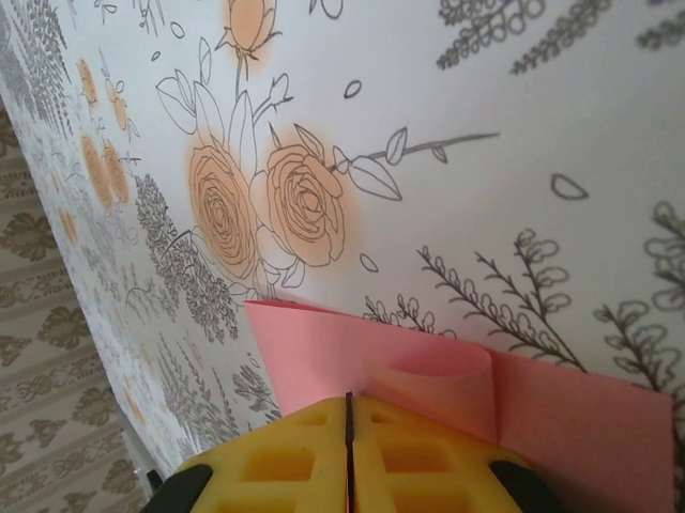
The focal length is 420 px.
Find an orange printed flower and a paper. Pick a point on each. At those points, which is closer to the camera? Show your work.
Orange printed flower: pixel (219, 197), depth ≈ 11.6 cm
Paper: pixel (593, 433), depth ≈ 5.4 cm
Comparison: 5.4 < 11.6
Closer to the camera: paper
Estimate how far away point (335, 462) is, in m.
0.06
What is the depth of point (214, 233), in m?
0.13
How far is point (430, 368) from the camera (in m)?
0.07
